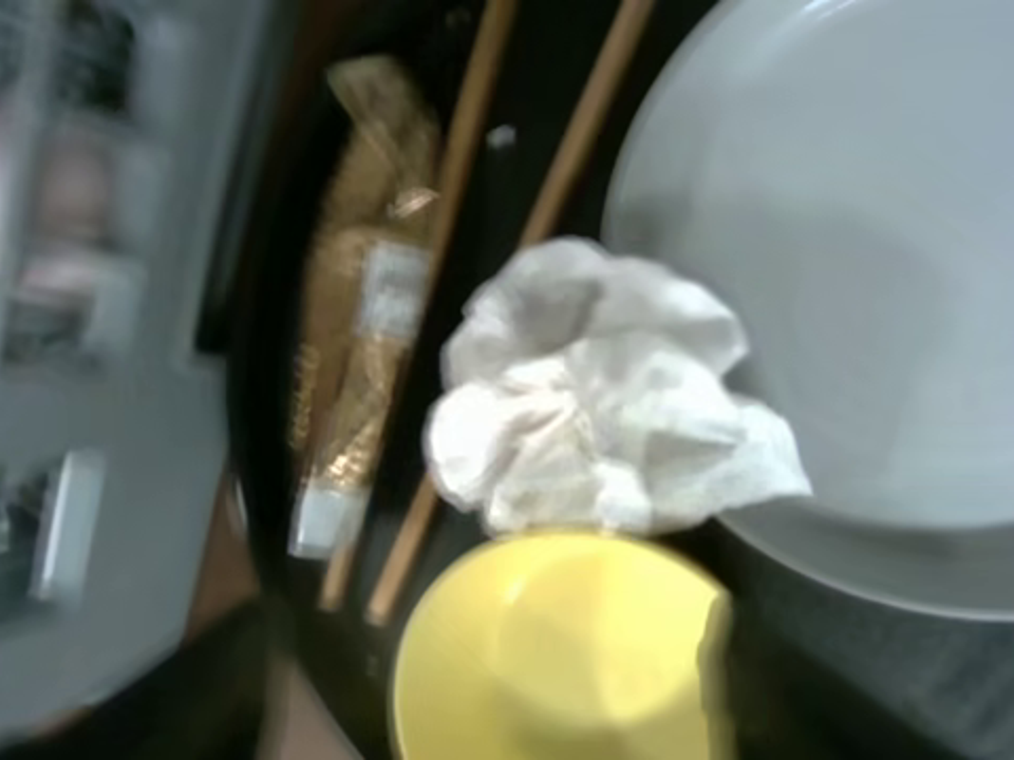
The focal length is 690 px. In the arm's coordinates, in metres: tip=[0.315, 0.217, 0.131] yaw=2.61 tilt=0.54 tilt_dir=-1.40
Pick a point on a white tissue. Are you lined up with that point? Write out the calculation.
White tissue: at (592, 431)
Where the gripper would land: (615, 504)
Gap right in the picture ≈ -0.006 m
Gap up in the picture ≈ 0.018 m
Picture right, in the arm's axes = (cos(yaw), sin(yaw)) = (cos(2.61), sin(2.61)) = (-0.862, 0.507)
Picture up, in the arm's axes = (-sin(yaw), cos(yaw)) = (-0.507, -0.862)
Move = gap right · picture right + gap up · picture up = -0.006 · (-0.862, 0.507) + 0.018 · (-0.507, -0.862) = (-0.004, -0.019) m
Goal = tip + move = (0.315, 0.217) + (-0.004, -0.019) = (0.311, 0.198) m
Length of the move = √((-0.004)² + (-0.019)²) = 0.019 m
Lined up (within 0.02 m)? 0.019 < 0.02, so yes
